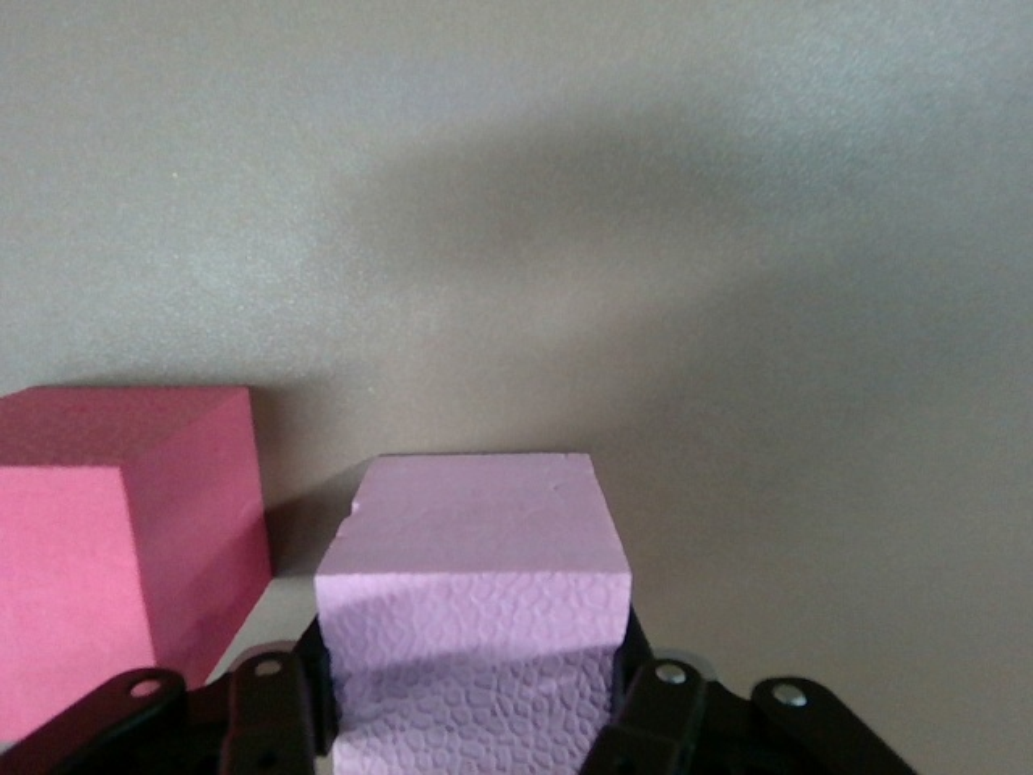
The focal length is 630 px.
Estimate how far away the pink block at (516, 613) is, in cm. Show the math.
Actual span ≈ 6.0 cm
Edge pixels: (320, 615), (628, 613)
Span in pixels = √((628 − 320)² + (615 − 613)²) = 308 px
Depth = focal length × actual span / span in pixels = 630 × 6.0 / 308 = 12.3 cm
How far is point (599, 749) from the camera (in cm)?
8.6
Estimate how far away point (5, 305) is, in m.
0.16
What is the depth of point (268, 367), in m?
0.17
